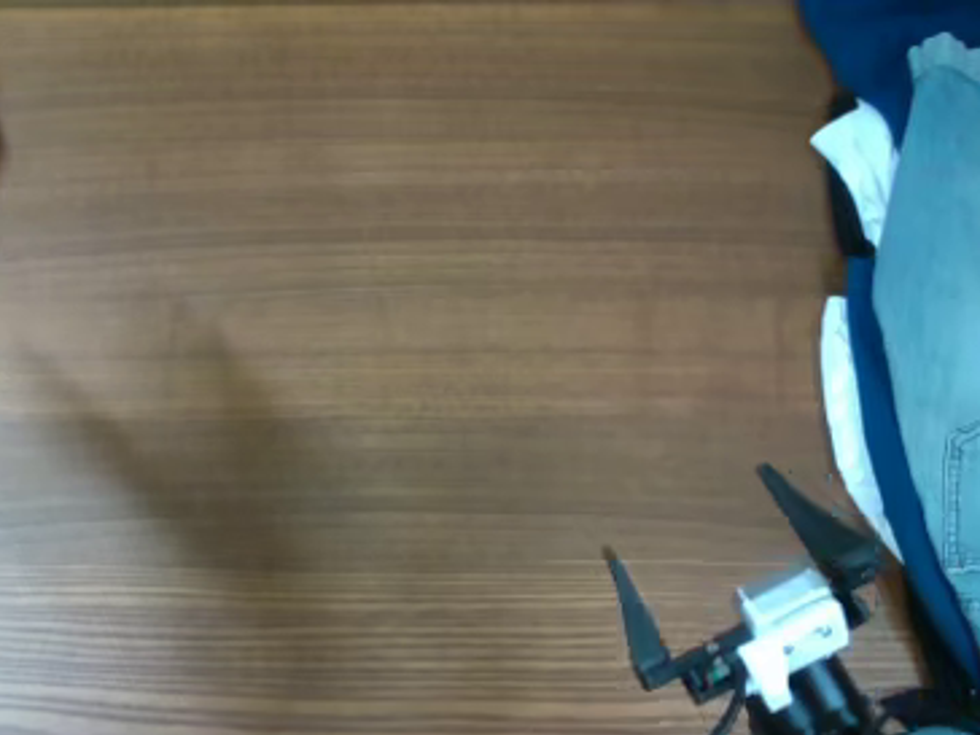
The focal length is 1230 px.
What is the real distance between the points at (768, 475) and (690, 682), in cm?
12.5
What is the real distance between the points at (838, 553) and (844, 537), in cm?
1.0
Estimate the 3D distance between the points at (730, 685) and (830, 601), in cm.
8.7
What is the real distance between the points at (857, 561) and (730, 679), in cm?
9.0
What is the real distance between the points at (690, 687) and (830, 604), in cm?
10.0
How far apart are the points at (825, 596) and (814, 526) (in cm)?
5.2
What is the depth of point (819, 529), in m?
0.652
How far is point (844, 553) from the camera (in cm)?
64.1
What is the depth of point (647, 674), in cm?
65.4
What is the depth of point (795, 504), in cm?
66.5
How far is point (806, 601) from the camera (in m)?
0.685
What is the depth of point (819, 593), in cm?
68.4
